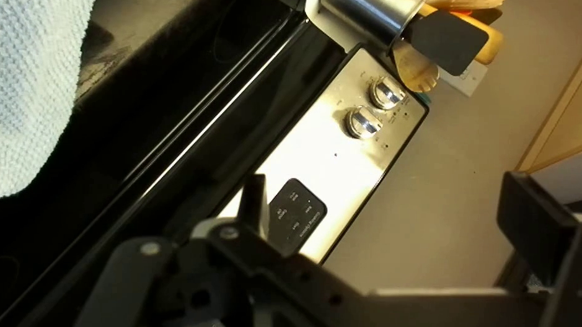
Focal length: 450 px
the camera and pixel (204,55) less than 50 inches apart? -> yes
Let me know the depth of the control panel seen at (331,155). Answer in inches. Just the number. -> 25.8
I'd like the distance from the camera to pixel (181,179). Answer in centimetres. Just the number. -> 65.6
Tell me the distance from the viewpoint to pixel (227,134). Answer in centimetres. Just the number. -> 68.5
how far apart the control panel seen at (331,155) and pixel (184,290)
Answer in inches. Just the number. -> 21.6
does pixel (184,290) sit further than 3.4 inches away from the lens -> yes
